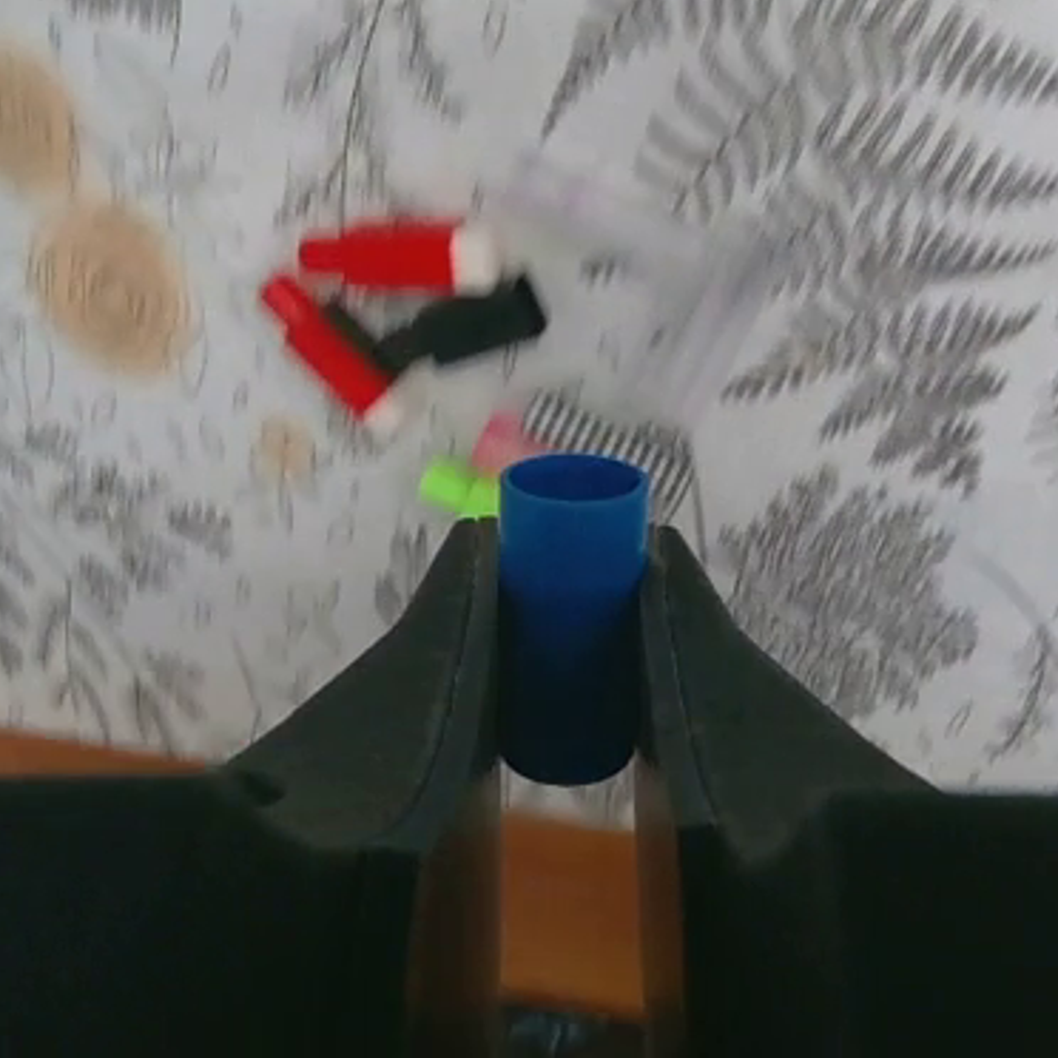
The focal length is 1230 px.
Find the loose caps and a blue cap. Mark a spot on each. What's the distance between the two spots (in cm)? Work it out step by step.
Loose caps: at (396, 251), depth ≈ 24.0 cm
Blue cap: at (573, 550), depth ≈ 12.2 cm
Difference across the image ≈ 5.7 cm
Depth difference = 24.0 - 12.2 = 11.8 cm
Total distance = sqrt(difference across the image^2 + depth difference^2) = sqrt(5.7^2 + 11.8^2) = 13.1 cm
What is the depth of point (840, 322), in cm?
23.7
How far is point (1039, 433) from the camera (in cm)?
23.6
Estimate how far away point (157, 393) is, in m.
0.281
